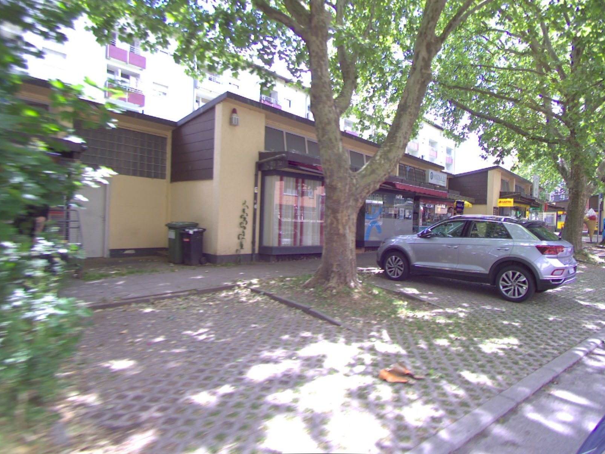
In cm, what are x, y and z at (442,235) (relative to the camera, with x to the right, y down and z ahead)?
(302, 17, 798)

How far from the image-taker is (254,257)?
10.5m

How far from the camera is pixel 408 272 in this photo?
27.8 feet

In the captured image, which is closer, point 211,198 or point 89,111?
point 89,111

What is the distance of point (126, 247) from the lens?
35.5ft

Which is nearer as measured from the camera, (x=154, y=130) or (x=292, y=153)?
(x=292, y=153)

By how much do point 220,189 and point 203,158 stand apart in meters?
1.10

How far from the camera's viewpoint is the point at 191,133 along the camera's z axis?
10.7 meters

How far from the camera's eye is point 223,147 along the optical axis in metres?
9.75

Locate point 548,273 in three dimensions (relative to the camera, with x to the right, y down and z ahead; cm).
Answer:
(436, 80, 645)

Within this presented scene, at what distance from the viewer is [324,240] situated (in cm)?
672

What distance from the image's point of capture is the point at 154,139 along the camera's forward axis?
1132cm

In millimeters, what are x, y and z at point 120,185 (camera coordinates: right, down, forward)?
(-5034, -1120, 10689)

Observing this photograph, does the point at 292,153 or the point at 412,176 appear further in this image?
the point at 412,176

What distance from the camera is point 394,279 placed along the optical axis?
8687 mm

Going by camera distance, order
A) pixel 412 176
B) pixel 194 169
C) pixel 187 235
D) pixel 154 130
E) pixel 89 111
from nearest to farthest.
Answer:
pixel 89 111, pixel 187 235, pixel 194 169, pixel 154 130, pixel 412 176

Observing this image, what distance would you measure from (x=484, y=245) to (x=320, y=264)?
3.32 m

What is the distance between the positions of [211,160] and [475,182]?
54.3ft

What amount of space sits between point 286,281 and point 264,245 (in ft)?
10.7

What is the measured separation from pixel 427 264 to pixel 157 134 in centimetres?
849

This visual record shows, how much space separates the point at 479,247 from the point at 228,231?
239 inches

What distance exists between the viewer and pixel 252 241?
10.5 metres

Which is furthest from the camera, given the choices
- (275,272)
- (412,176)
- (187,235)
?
(412,176)
